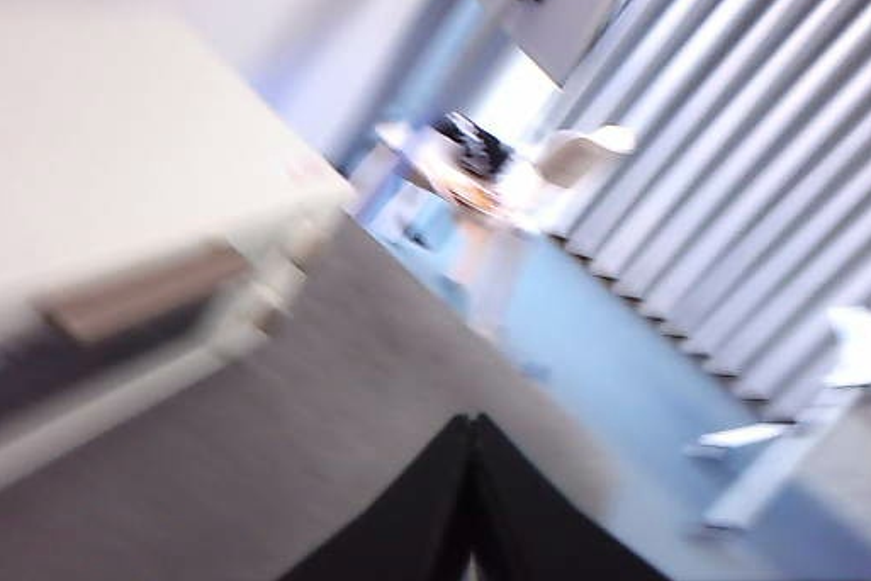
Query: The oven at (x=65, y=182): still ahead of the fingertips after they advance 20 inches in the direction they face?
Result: No
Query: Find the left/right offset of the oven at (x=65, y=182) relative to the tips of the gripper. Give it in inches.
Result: Left by 8.5 inches
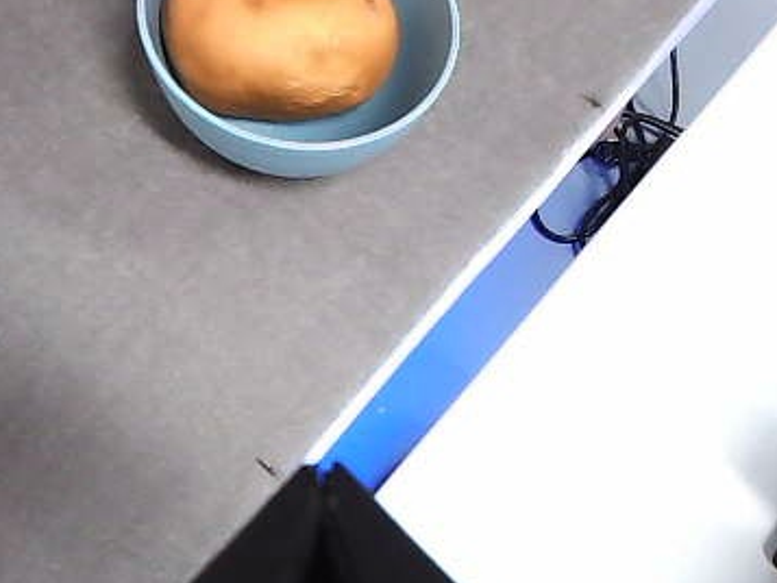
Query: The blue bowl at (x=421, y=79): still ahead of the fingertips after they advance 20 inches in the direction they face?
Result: No
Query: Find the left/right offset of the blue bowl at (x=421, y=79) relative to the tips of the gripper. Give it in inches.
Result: Right by 1.5 inches
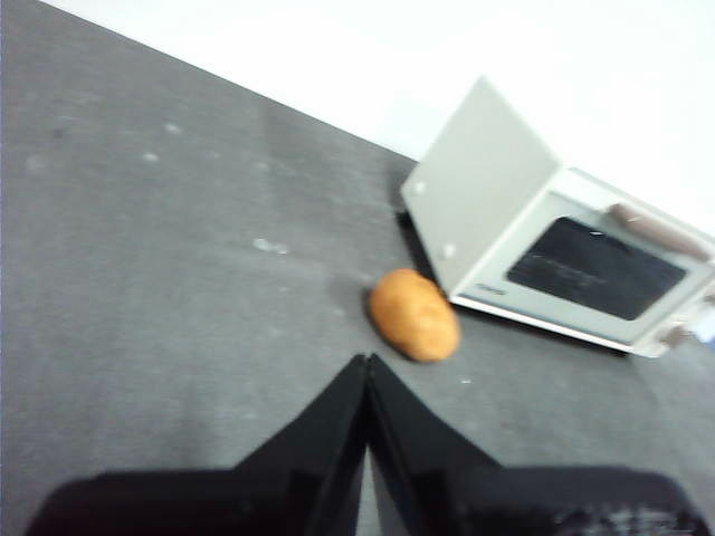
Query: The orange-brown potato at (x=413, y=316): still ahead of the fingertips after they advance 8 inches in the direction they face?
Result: Yes
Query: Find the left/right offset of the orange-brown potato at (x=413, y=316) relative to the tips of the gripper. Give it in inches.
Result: Right by 1.6 inches
